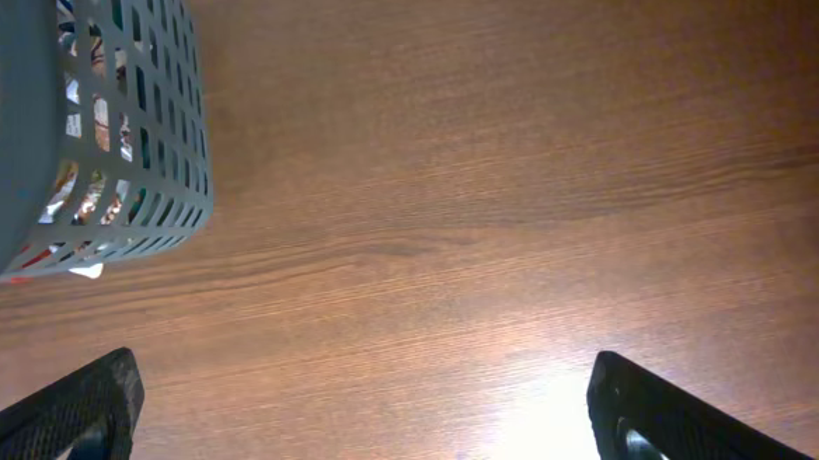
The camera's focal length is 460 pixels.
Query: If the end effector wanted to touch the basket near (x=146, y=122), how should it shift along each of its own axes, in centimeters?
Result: Left by 12.0 cm; up by 1.0 cm; forward by 17.0 cm
